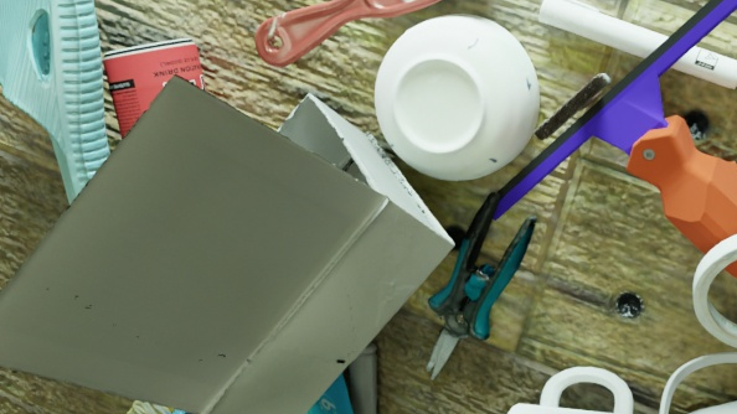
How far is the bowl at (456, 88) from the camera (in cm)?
71.4
